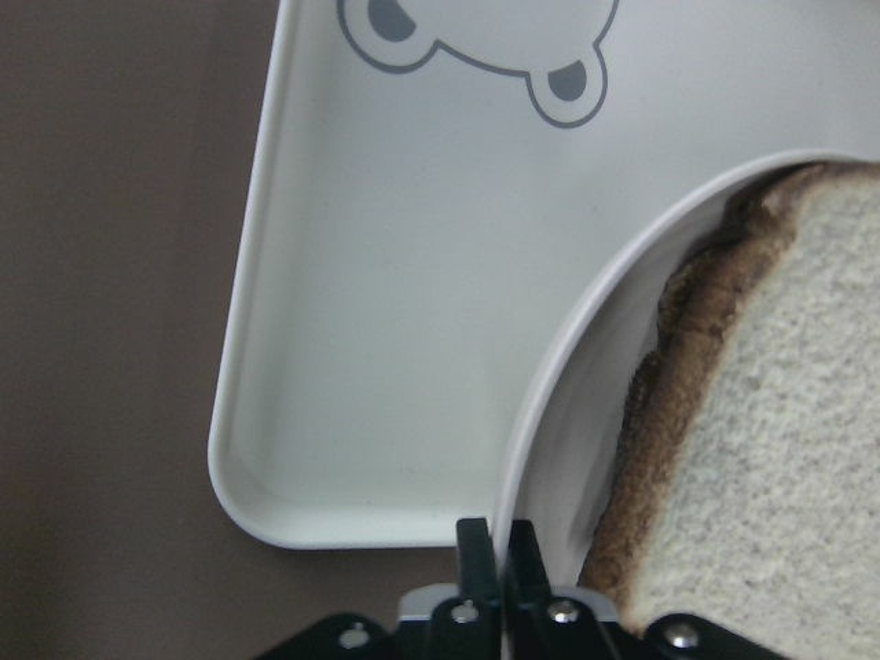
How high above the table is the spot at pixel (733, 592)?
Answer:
Approximately 10.1 cm
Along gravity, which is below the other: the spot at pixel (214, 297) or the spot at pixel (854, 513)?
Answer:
The spot at pixel (214, 297)
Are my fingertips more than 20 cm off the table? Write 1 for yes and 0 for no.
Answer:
0
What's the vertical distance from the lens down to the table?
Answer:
Approximately 20.8 cm
